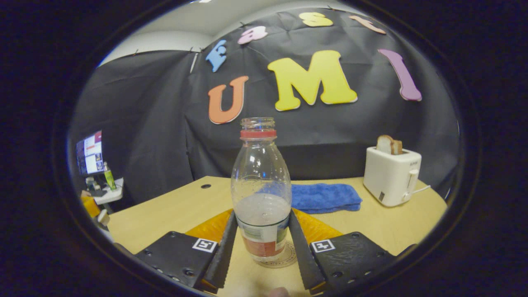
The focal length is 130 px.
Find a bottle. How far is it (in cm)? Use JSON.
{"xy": [261, 185], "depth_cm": 10.3}
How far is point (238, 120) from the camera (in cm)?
73.2
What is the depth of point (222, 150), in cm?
80.8
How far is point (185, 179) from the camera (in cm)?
95.1
